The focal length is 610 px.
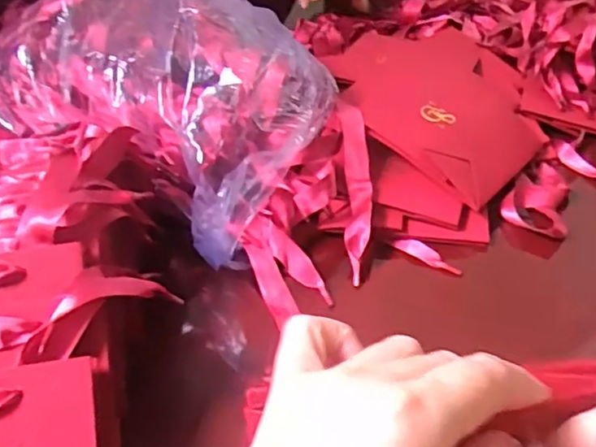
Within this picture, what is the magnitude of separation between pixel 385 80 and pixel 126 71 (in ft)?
0.870

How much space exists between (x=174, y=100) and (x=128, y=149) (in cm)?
5.3

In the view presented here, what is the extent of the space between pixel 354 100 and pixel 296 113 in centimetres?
11.6

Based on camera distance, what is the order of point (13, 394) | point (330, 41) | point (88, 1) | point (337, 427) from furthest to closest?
point (330, 41) → point (88, 1) → point (13, 394) → point (337, 427)

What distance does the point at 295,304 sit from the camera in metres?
0.465

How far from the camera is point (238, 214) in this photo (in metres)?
0.445

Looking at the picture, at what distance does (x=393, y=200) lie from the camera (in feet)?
1.713

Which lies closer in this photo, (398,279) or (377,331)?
(377,331)

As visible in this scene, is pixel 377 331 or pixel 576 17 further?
pixel 576 17

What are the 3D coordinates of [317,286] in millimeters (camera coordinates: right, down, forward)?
(15, 48, 472)

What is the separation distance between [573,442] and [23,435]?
262 mm

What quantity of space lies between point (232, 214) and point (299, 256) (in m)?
0.075

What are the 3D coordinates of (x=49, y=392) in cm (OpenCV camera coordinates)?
(-13.0, 8.8, 32.4)

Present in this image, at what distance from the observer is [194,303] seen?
0.598 meters

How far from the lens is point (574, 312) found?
42.5 centimetres

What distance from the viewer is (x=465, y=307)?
43.8cm

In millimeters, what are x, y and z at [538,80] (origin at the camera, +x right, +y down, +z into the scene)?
(258, -153, 653)

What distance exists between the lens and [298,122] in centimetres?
47.2

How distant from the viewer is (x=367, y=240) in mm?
486

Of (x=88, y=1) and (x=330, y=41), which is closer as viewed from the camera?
(x=88, y=1)

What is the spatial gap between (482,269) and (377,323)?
0.109 metres

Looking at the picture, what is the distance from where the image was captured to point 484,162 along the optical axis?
0.531 m

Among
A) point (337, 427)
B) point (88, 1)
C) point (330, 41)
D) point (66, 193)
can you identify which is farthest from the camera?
point (330, 41)
